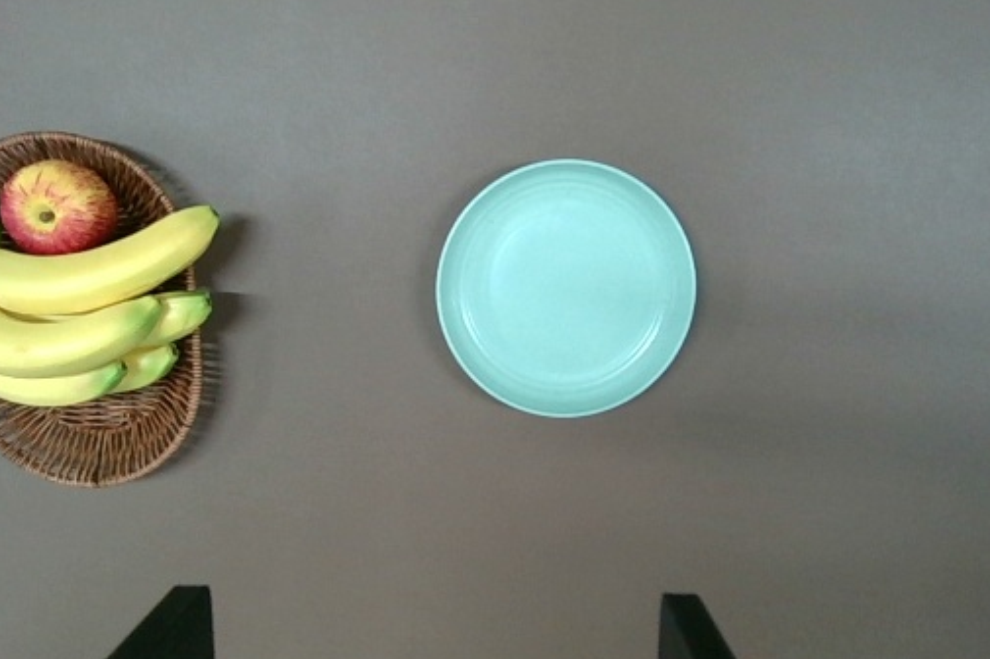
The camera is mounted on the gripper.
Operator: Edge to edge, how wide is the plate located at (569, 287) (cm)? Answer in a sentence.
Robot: In reality, the plate located at (569, 287) is 20.0 cm wide.
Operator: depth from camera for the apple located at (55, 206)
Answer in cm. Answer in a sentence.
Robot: The estimated depth of the apple located at (55, 206) from the camera is 53.1 cm.
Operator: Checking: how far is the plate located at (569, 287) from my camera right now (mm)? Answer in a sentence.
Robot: The distance between the lens and the plate located at (569, 287) is 599 mm.
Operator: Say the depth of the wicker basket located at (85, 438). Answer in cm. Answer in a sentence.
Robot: The depth of the wicker basket located at (85, 438) is 63.1 cm.
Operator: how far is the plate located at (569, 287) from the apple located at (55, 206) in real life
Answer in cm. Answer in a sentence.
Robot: The distance from the apple located at (55, 206) to the plate located at (569, 287) is 37.8 cm.
